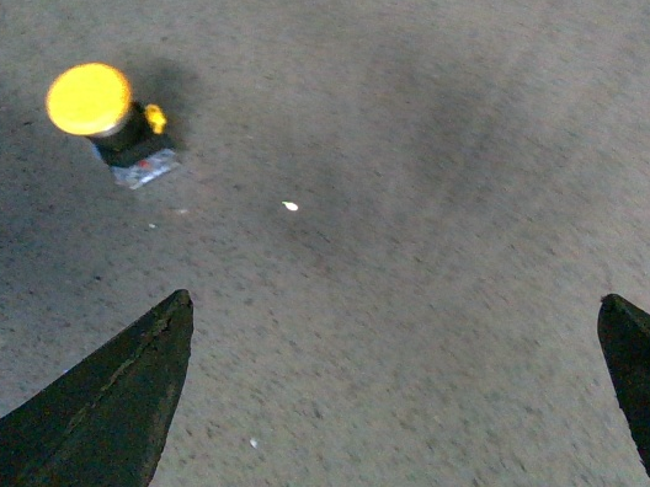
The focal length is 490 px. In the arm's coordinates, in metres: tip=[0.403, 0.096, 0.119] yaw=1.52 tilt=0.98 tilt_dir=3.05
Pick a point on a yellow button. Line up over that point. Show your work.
Yellow button: pixel (89, 98)
Spot straight below the gripper: (347, 382)
Error right in the image ≈ -0.120 m
Error up in the image ≈ 0.106 m
Image right, in the arm's axes = (cos(yaw), sin(yaw)) = (cos(1.52), sin(1.52)) = (0.051, 0.999)
Image up, in the arm's axes = (-sin(yaw), cos(yaw)) = (-0.999, 0.051)
Move = error right × image right + error up × image up = -0.120 × (0.051, 0.999) + 0.106 × (-0.999, 0.051) = (-0.112, -0.114) m
Goal = tip + move = (0.403, 0.096) + (-0.112, -0.114) = (0.291, -0.018) m
Distance to move = √((-0.112)² + (-0.114)²) = 0.160 m
Lined up before moving (within 0.02 m)? 0.160 ≥ 0.02, so no
